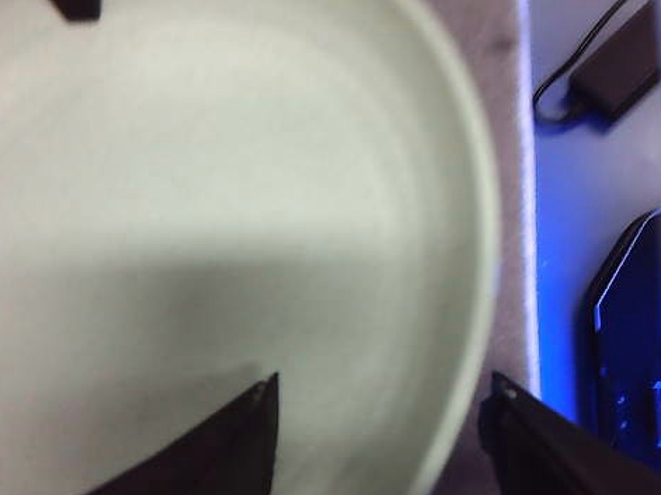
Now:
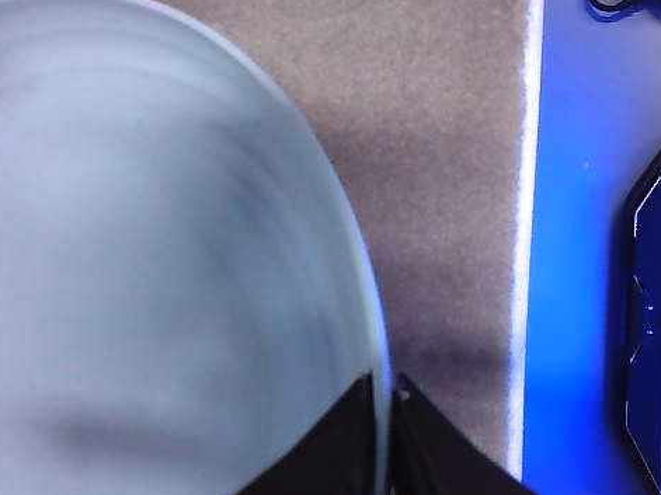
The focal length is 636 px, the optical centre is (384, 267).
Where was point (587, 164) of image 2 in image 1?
[544, 265]
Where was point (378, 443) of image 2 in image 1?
on the gripper
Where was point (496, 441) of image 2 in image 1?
out of view
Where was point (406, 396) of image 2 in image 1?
on the gripper
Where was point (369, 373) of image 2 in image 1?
on the gripper
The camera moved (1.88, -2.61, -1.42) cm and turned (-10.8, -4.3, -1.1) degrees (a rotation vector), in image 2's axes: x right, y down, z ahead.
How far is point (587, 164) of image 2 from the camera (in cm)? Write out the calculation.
In image 1: (544, 265)
Lens distortion: small
With the camera's turn undone = (544, 265) rotated by (10.8, 4.3, 1.1) degrees = (601, 146)
Parallax in y = 146 - 164 = -18 px
Pixels from centre = 146 - 267 = -121 px
Depth = (focal length * move down - pixels from centre * move ahead) / parallax = (636 * (-2.61) - (-121) * (-1.42)) / (-18) = (-1659.96 - 171.82) / (-18) = -1831.78 / (-18) = 101.8 cm
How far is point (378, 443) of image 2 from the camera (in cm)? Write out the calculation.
In image 1: it moves with the camera, so can't triangulate
Depth by eye ~ 11.9 cm
